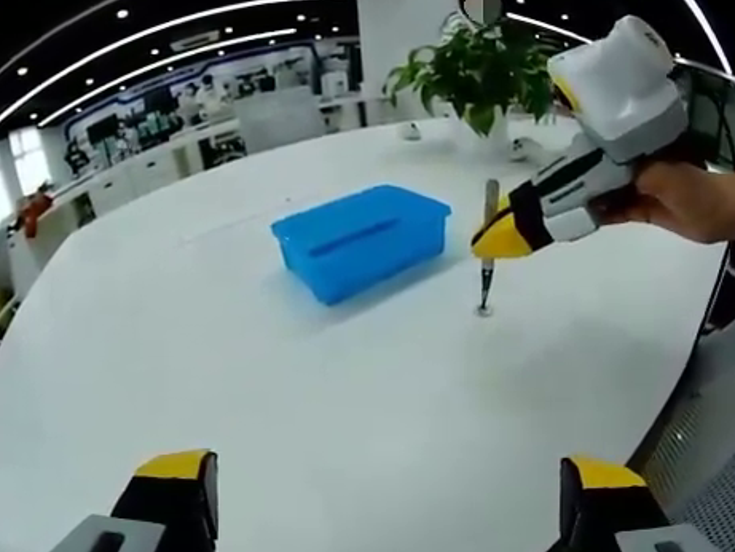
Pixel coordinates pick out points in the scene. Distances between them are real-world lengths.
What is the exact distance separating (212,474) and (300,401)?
0.148 m

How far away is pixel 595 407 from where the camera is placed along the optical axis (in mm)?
186

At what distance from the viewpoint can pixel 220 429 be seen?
0.215 m

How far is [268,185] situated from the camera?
2.236 feet

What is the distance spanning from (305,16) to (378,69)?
2340mm

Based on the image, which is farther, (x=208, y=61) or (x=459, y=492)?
(x=208, y=61)

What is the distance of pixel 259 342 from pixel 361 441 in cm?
13.9

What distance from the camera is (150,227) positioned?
0.613m

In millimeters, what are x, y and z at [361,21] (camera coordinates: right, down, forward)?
(-127, -2867, 2986)

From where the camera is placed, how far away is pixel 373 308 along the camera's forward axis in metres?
0.310

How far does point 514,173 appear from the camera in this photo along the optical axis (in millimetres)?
605

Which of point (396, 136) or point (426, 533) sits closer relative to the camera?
point (426, 533)

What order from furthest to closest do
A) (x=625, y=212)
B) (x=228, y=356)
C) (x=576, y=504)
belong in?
(x=228, y=356) > (x=625, y=212) > (x=576, y=504)

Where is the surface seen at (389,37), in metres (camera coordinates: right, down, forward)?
(0.181, -2.439, 2.795)

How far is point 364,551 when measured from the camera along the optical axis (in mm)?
139

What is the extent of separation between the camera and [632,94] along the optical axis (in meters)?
0.116

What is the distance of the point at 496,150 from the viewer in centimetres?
68.6

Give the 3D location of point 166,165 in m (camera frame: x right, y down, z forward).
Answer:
(-1.549, -0.861, 2.147)

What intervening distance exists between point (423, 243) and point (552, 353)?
0.175m

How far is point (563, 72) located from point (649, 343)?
241mm

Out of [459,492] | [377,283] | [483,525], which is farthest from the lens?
[377,283]

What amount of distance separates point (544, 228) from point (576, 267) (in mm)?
178

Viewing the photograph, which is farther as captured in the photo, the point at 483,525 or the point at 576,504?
the point at 483,525
